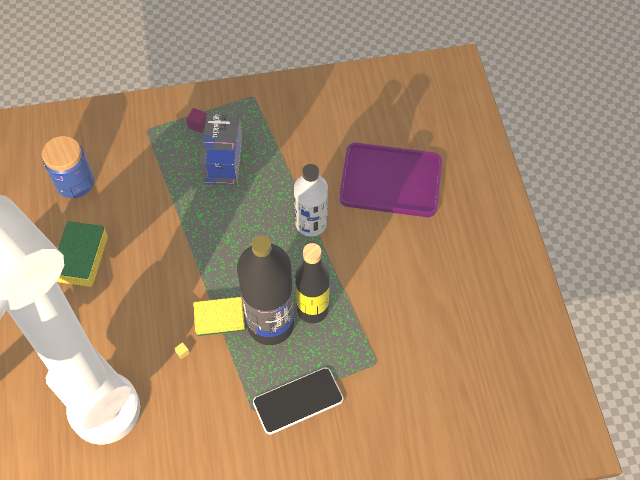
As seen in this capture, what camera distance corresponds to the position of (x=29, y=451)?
4.946 feet

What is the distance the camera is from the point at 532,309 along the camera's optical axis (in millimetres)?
1639

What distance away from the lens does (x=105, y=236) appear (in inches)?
66.64

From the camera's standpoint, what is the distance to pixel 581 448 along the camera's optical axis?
59.56 inches

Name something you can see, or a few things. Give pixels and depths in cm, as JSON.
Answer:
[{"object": "sponge", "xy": [219, 316], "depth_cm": 159.8}, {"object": "bottle", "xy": [266, 291], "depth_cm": 139.9}]

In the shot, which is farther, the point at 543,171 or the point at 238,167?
the point at 543,171

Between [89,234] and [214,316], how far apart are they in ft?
0.976

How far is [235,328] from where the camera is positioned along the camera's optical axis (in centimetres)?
159.9

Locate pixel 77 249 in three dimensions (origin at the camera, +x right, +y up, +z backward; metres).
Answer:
(-0.459, -0.018, -1.651)

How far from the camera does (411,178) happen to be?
1774 mm

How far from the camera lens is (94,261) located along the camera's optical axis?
164.8 cm

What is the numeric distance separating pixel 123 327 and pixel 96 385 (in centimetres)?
26.5

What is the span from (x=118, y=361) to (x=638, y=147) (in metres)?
1.960

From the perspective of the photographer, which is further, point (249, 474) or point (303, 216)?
point (303, 216)

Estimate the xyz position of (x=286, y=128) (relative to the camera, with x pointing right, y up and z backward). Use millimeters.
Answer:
(-71, 235, -1836)

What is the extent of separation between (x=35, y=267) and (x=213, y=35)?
2.202m

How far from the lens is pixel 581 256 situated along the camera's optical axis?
2654mm

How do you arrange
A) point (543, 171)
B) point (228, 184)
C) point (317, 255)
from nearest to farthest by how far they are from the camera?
point (317, 255) → point (228, 184) → point (543, 171)
